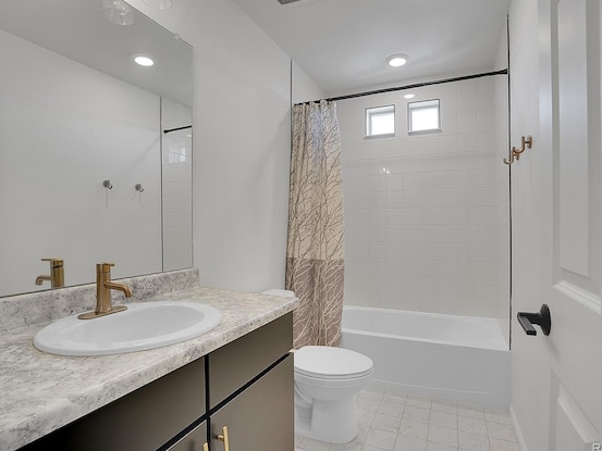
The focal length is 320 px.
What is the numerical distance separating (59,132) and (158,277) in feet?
2.08

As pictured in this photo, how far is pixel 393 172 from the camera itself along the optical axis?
303cm

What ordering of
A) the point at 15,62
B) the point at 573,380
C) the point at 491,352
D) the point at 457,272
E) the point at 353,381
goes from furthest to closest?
1. the point at 457,272
2. the point at 491,352
3. the point at 353,381
4. the point at 15,62
5. the point at 573,380

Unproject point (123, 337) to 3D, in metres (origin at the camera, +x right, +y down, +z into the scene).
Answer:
(-0.56, 0.35, 1.05)

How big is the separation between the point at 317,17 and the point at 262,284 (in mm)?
1779

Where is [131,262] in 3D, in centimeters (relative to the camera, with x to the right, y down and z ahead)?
(-67, 15, 132)

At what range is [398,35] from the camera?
7.36ft

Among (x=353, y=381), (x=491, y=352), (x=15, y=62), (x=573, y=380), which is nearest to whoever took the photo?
(x=573, y=380)

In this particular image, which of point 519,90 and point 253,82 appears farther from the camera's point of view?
point 253,82

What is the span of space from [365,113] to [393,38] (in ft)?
2.94

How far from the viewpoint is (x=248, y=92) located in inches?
81.3

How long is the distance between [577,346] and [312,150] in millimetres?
2087

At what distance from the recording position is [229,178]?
1894 mm

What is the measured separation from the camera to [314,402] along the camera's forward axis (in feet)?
5.96

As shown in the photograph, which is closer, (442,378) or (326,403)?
(326,403)

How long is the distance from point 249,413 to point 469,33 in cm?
264

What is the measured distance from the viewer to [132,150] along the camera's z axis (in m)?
1.36

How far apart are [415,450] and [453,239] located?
5.68 feet

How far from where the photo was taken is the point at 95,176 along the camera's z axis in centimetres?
121

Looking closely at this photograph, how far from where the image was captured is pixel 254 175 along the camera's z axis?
213 cm

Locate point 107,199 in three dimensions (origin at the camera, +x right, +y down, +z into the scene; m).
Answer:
(-0.73, -0.10, 1.25)

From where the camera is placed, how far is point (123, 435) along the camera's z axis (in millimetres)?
631

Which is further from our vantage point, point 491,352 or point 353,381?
point 491,352
